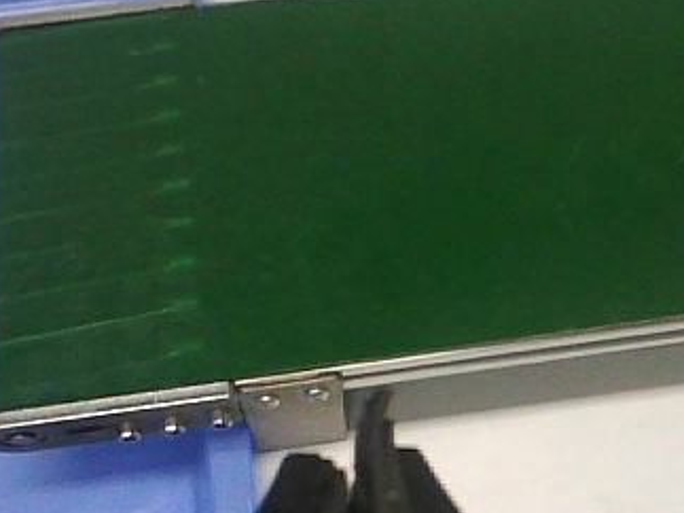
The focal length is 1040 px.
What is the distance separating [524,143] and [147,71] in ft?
0.44

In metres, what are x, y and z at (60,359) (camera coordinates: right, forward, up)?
(-0.087, 0.321, -0.032)

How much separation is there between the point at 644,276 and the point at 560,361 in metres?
0.04

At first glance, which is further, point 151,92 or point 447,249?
point 151,92

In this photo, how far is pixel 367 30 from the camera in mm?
376

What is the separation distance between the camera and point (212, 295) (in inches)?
13.00

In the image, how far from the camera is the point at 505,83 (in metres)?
0.36

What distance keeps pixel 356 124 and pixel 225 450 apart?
119 millimetres

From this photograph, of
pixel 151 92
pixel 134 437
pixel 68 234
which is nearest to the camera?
pixel 134 437

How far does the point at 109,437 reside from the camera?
1.076 ft

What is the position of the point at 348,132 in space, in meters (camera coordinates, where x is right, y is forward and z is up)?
(0.002, 0.357, 0.042)

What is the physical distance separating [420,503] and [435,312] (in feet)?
0.75

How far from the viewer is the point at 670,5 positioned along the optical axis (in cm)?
37.6

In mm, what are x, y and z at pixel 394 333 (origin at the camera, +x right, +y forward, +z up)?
(17, 323, -24)

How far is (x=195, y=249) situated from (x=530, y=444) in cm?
13.9

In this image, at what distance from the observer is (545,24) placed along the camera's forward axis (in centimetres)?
37.4

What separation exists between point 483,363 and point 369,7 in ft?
0.46

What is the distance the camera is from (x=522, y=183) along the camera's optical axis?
34.5 cm

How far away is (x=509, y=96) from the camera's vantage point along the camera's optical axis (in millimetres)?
361

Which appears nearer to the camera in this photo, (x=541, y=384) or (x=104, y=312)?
(x=104, y=312)

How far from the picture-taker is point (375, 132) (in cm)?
35.6

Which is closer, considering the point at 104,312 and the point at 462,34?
the point at 104,312

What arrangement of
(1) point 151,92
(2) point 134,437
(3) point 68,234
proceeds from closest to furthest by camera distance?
(2) point 134,437 → (3) point 68,234 → (1) point 151,92
